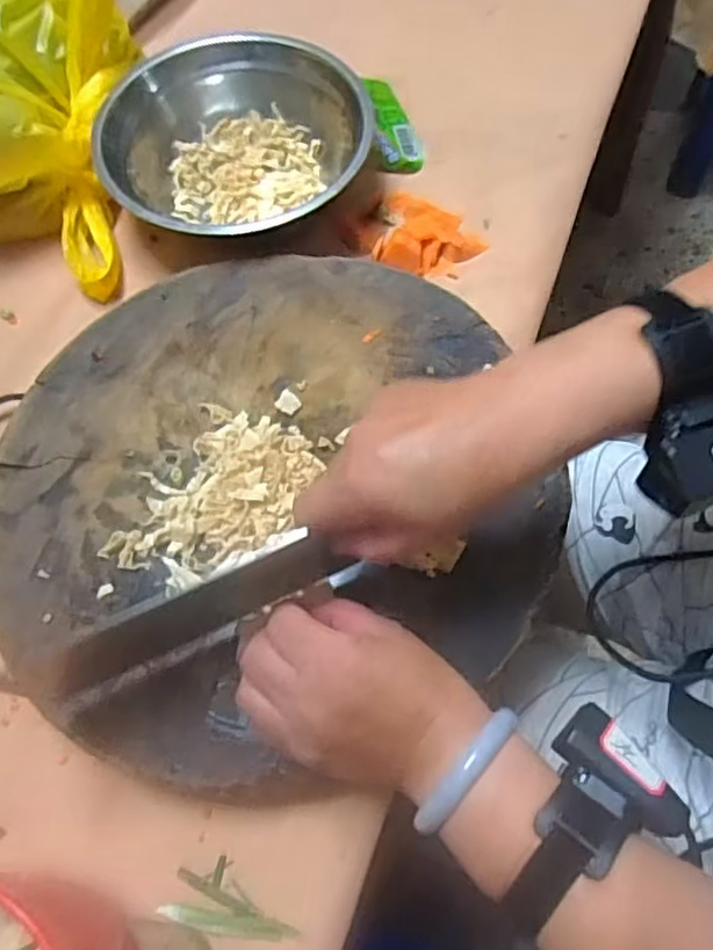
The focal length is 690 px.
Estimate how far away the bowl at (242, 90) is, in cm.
54.8
